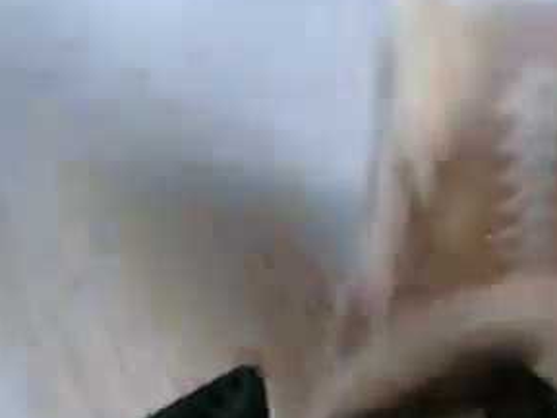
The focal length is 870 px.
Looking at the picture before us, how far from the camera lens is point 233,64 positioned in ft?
0.87

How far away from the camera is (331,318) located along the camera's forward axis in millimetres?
257

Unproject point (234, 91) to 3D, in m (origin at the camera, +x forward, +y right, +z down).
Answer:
(0.264, -0.013, -0.035)

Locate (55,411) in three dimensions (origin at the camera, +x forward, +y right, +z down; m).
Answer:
(0.235, -0.060, 0.054)

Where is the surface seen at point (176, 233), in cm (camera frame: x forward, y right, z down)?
(25.2, -2.9, 0.7)

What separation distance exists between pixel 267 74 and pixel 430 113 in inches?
2.08

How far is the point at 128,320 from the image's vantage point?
9.63 inches

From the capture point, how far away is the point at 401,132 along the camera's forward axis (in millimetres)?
273

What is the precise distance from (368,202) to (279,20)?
0.06m

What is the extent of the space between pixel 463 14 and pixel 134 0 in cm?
10.6

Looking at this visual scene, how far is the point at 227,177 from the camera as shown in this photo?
0.26 meters

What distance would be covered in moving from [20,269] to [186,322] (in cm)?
4.7

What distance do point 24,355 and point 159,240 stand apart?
0.05 meters

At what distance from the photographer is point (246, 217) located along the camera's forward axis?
258 mm

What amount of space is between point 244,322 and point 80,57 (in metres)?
0.09

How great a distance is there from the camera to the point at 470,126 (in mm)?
274

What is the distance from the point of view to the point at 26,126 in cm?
24.8

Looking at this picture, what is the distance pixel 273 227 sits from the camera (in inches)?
10.19
